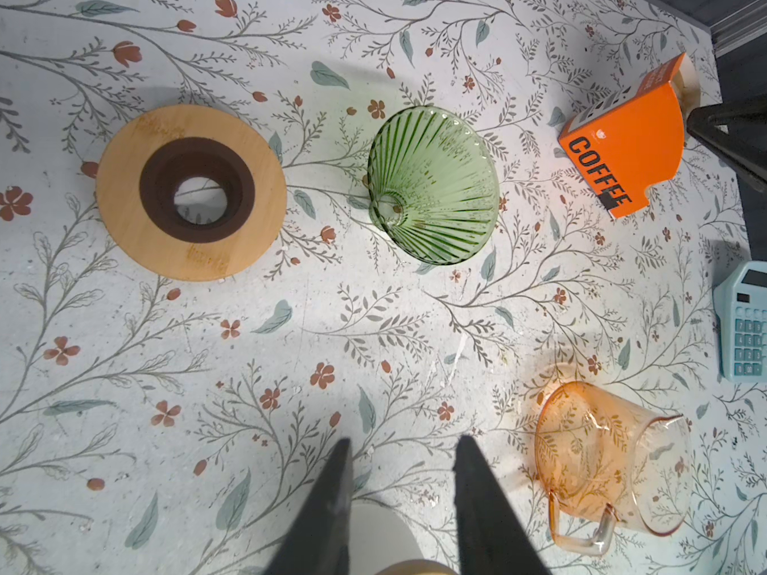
**Question:** How much approach distance remains between the fingertips and the pitcher? In cm, please. No need to be exact. Number only.
**Answer:** 14

**Question:** Is the pitcher on the left or right of the gripper as seen in the photo?
**Answer:** right

